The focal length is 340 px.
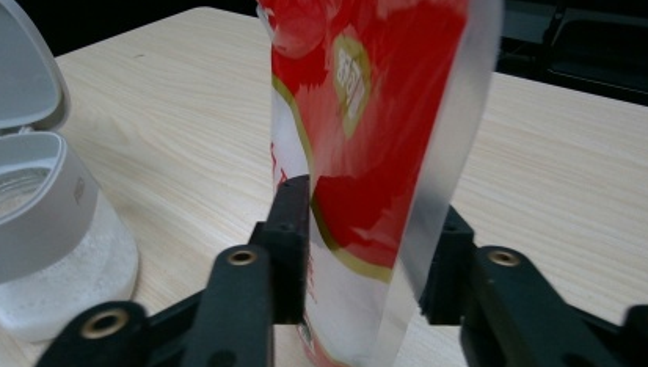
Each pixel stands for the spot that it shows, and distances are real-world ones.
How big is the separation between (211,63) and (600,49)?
1042 mm

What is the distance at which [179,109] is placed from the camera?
40.2 cm

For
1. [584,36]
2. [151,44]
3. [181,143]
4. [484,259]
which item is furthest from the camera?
[584,36]

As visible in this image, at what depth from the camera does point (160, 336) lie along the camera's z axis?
6.2 cm

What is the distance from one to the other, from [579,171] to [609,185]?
24 mm

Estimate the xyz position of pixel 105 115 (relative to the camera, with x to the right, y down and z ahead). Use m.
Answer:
(-0.255, -0.080, 0.395)

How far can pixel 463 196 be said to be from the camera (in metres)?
0.290

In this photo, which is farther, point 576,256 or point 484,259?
point 576,256

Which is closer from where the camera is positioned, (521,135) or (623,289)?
(623,289)

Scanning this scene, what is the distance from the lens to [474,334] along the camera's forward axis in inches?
2.80

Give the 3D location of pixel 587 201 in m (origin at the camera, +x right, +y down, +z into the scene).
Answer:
(0.220, 0.015, 0.283)

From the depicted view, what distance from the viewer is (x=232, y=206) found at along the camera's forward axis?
11.36 inches

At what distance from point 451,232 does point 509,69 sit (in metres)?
1.963

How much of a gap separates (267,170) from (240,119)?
9.4cm

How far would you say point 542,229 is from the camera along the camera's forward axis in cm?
26.3

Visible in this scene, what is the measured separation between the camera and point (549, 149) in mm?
331

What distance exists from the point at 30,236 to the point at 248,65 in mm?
375

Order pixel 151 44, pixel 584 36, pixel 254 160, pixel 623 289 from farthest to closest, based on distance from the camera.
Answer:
1. pixel 584 36
2. pixel 151 44
3. pixel 254 160
4. pixel 623 289

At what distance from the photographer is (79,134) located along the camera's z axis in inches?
14.60

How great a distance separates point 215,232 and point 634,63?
44.59 inches

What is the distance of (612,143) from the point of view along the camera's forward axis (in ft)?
1.105

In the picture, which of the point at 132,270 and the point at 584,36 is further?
the point at 584,36

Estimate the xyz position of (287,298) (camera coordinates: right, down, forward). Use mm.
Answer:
(-8, 26, 78)
